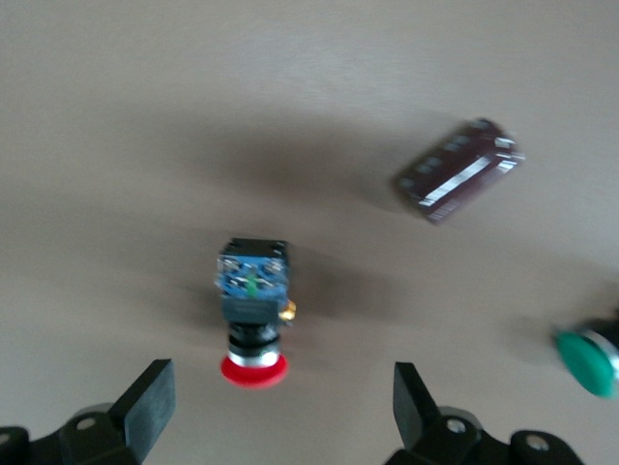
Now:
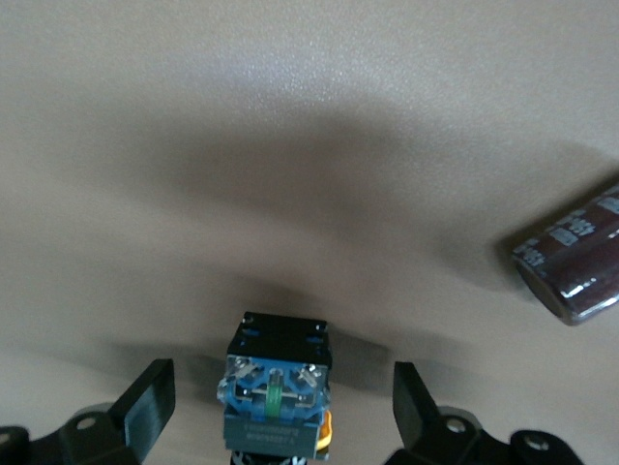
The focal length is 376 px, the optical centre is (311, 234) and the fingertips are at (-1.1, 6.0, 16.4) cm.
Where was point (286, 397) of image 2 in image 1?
[259, 282]
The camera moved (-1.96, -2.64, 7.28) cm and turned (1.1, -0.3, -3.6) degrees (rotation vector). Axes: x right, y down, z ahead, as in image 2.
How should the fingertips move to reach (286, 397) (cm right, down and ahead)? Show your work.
In image 1: (259, 282)
Lens distortion: small
With the camera's turn undone = (259, 282) rotated by (-1.1, 0.3, 3.6) degrees = (258, 286)
Shift in y = 286 - 397 = -111 px
Pixels from centre = 286 - 234 = 52 px
Depth = (focal length × move down - pixels from centre × move ahead) / shift = (376 × (-2.64) - 52 × 7.28) / (-111) = (-992.64 - 378.56) / (-111) = -1371.2 / (-111) = 12.4 cm
Right of the camera = (x - centre x) × depth / focal length = (286 - 311) × 12.4 / 376 = -0.8 cm
Down from the camera = (y - centre y) × depth / focal length = (397 - 234) × 12.4 / 376 = 5.4 cm
From the fingertips = (right, down, depth) - fingertips = (-0.8, 5.4, 12.4) - (-1.1, 6.0, 16.4) = (0.3, -0.6, -4.0) cm
Between the fingers? maybe
